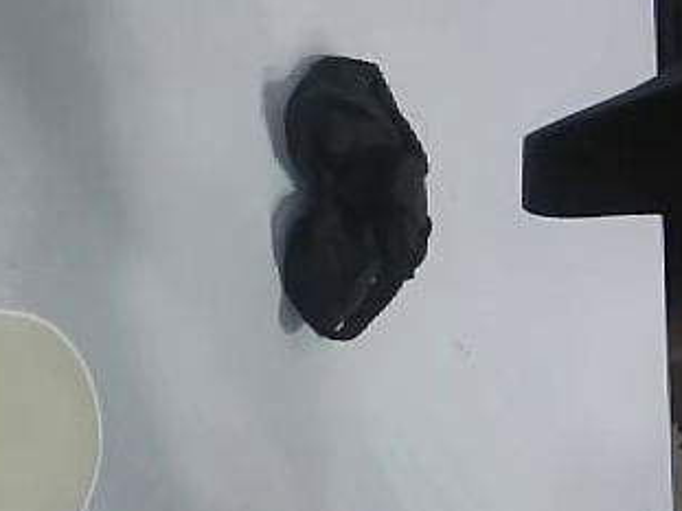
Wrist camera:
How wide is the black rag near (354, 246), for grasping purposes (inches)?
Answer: Just about 2.1in.
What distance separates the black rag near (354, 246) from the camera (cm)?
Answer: Approximately 44.3cm.
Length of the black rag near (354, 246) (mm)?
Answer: 115mm end to end.
